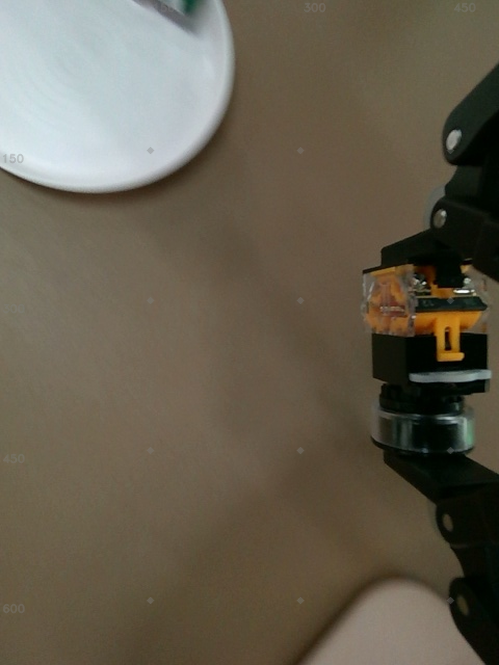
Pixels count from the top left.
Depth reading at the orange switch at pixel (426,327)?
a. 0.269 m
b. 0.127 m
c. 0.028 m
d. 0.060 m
b
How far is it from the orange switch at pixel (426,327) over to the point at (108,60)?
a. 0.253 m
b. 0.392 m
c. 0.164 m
a
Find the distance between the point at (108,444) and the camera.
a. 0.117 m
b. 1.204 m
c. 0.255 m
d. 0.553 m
c
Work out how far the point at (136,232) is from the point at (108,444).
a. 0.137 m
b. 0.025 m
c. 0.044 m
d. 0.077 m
a
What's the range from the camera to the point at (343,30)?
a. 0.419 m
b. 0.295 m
b
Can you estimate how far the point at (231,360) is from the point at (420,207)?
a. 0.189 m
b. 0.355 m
a
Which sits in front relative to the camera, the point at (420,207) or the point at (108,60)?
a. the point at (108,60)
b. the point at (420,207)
a
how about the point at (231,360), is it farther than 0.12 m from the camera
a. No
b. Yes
b
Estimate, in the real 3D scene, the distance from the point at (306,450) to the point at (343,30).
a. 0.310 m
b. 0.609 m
a
